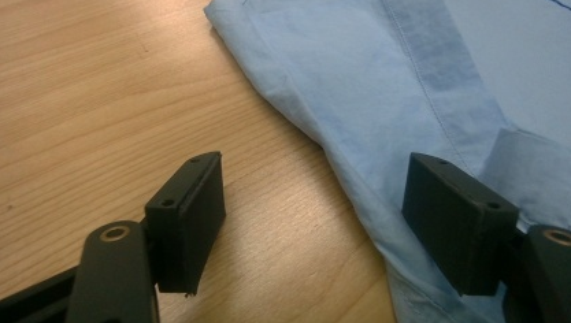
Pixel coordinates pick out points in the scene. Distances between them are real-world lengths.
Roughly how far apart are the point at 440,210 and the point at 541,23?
0.510ft

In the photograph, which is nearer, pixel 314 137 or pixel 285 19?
pixel 314 137

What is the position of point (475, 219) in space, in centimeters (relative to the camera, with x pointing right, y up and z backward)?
(4.1, -1.3, -6.3)

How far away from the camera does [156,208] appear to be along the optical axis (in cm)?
6.4

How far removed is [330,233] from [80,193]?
9.3 centimetres

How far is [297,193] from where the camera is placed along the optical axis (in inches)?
4.35

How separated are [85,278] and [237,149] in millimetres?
73

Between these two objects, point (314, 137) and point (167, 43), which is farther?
point (167, 43)

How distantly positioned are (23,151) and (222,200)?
0.284 ft

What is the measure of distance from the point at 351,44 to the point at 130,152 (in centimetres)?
10.7

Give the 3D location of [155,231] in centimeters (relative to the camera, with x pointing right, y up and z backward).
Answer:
(-2.9, -1.6, -6.5)

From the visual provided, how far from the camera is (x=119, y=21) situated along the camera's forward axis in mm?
160

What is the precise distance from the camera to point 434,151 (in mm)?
104

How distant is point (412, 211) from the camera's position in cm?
8.7

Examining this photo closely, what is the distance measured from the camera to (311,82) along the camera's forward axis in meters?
0.122

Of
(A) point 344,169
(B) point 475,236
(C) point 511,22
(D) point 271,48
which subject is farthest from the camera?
(C) point 511,22

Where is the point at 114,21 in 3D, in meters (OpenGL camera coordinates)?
(-0.092, 0.076, -0.160)

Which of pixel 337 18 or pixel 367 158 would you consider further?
pixel 337 18

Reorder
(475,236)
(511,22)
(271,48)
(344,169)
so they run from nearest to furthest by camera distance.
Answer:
(475,236) → (344,169) → (271,48) → (511,22)

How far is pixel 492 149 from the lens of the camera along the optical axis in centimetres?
10.4

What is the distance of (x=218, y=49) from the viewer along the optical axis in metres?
0.148

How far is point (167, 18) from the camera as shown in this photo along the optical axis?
6.34 inches

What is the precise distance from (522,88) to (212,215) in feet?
0.458
